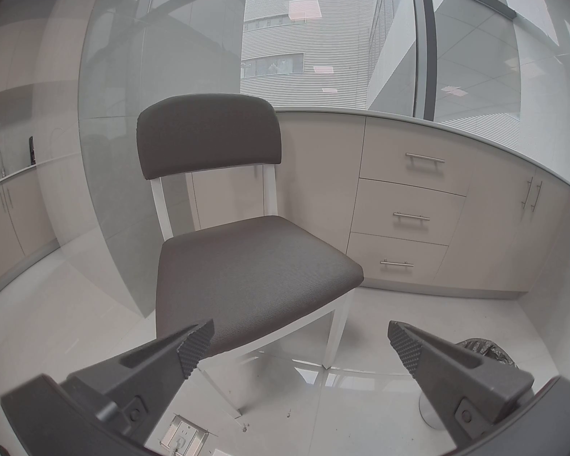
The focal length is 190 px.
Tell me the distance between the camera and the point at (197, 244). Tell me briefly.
Maybe 42.6cm.
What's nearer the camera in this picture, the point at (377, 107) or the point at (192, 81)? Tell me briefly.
Closer: the point at (192, 81)
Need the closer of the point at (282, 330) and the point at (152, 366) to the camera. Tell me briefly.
the point at (152, 366)
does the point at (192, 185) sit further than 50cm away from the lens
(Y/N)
Y
